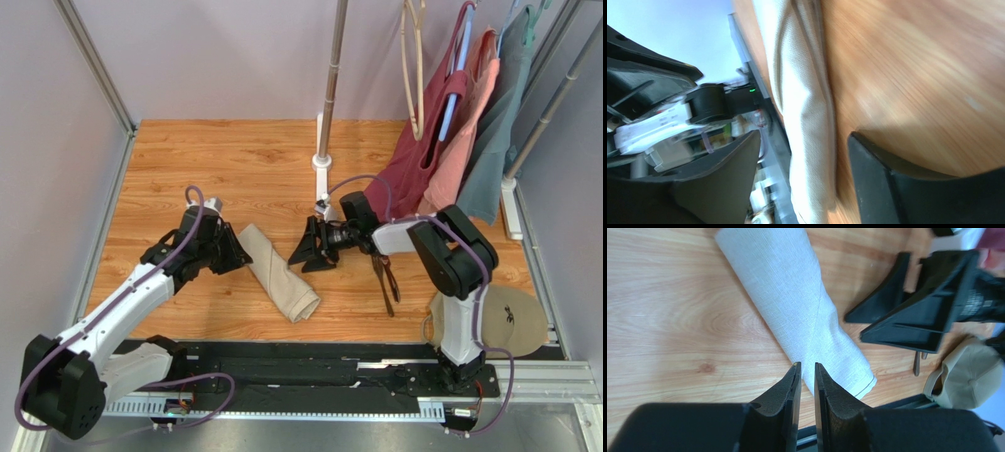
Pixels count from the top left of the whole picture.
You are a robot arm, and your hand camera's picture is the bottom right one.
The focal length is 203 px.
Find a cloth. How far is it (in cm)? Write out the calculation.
Location: (793, 307)
Endpoints: (769, 327), (826, 292)
Span in the image = √((826 - 769)² + (327 - 292)²) = 67 px
Actual span ≈ 7.6 cm
Distance = focal length × actual span / span in the image = 203 × 7.6 / 67 = 23.0 cm
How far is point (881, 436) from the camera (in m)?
0.030
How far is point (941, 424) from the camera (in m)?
0.031
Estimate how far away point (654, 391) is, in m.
0.195
